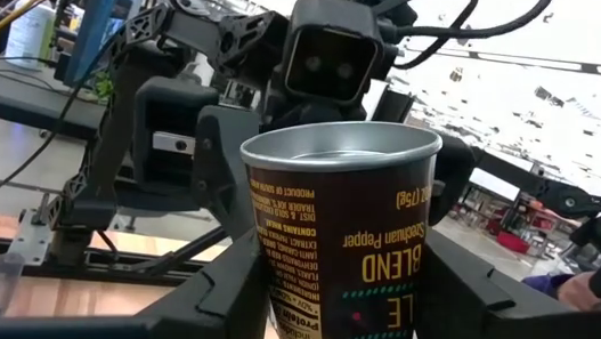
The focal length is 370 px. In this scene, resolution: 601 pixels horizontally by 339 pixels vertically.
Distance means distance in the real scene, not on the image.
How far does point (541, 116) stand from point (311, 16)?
4.494m

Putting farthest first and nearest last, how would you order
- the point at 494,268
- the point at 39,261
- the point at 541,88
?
the point at 541,88
the point at 39,261
the point at 494,268

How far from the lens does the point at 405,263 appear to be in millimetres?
80

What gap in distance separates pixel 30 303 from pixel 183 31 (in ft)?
1.473

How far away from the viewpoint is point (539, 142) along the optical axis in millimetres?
3939

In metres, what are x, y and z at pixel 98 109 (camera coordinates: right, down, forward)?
(-0.584, -0.175, 1.061)

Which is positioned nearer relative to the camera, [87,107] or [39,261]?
[39,261]

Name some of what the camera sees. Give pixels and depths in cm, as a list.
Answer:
- can (347,249): 7.6 cm

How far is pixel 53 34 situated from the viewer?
1.140 meters

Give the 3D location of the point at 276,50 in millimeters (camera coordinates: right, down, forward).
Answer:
(-19, -93, 291)

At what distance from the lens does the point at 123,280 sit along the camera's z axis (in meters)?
0.641

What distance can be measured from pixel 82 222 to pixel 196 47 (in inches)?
14.68

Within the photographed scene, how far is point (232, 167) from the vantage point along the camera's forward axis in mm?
169

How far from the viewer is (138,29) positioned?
45.7cm

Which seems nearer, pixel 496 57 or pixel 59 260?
pixel 59 260

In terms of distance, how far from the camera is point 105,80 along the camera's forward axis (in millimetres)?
983

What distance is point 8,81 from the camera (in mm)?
980

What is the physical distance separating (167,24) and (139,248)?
48.8 centimetres
